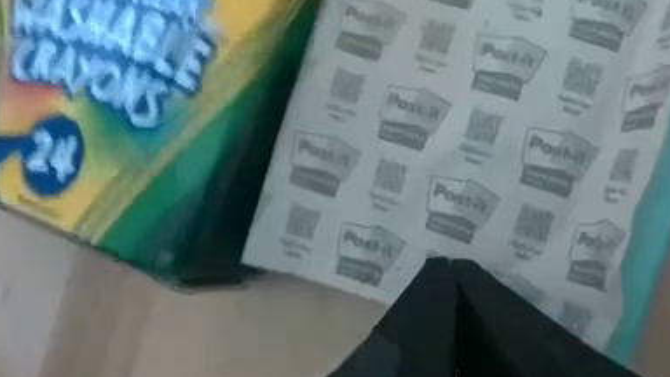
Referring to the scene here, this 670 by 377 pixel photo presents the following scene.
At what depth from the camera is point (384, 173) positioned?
0.116 m

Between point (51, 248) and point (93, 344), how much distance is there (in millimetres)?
27

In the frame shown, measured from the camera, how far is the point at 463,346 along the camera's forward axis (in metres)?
0.085

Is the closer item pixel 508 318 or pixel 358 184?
pixel 508 318

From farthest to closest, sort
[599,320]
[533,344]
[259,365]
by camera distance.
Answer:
[259,365] > [599,320] > [533,344]

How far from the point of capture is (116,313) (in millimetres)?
147

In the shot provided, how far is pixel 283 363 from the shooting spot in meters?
0.131

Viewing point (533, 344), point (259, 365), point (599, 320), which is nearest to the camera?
point (533, 344)

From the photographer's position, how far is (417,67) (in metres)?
0.115

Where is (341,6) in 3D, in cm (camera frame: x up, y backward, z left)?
(3.8, -11.9, -0.2)

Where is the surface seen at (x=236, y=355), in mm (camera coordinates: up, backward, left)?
(-39, -135, 22)

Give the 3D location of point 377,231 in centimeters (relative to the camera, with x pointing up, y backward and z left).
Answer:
(-0.9, -11.6, -0.9)

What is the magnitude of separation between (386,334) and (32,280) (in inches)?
4.67

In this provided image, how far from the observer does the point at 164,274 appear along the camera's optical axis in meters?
0.114

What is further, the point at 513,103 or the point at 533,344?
the point at 513,103

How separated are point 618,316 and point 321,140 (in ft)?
0.224

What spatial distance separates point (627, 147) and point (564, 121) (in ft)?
0.041

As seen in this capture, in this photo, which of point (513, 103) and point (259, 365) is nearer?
point (513, 103)

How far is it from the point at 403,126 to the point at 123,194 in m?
0.057

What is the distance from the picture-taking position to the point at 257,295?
0.439 feet

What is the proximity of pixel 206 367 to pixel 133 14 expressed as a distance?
8.0cm

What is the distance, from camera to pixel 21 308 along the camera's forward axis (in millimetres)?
157

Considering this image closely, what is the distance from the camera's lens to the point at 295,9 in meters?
0.113
